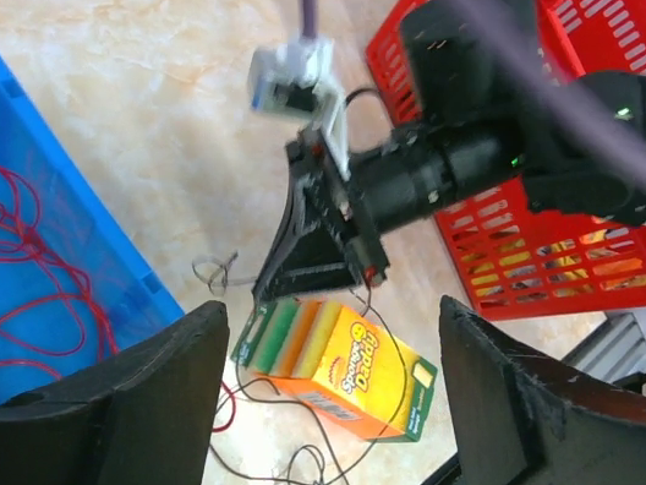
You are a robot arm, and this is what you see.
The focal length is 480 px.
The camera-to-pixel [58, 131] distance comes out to fifteen inches.
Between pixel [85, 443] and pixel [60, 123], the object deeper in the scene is pixel [60, 123].
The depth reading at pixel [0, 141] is twelve inches.
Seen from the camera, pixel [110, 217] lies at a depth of eleven inches.
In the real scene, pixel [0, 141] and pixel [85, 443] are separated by twelve inches, point to point.
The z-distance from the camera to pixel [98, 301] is fourteen inches.
